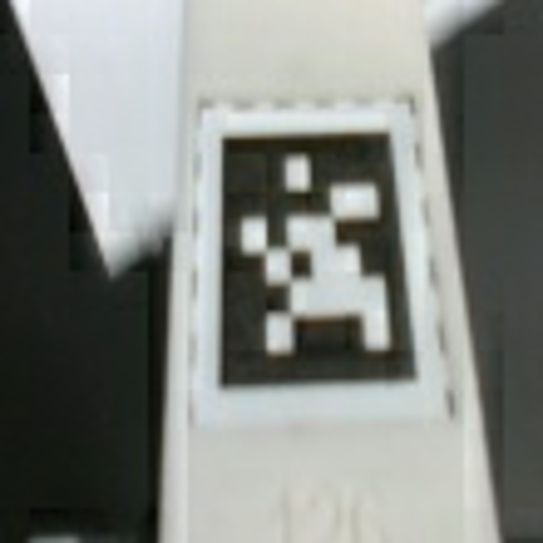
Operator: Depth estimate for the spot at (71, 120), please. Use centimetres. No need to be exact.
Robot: 20cm
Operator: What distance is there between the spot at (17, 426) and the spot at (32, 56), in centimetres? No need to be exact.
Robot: 6cm
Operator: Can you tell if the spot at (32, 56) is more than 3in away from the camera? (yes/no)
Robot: Yes
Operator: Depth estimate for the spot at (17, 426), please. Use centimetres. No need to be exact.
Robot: 18cm
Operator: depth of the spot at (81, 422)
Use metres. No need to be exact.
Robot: 0.18m
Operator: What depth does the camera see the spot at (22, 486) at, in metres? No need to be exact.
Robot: 0.17m
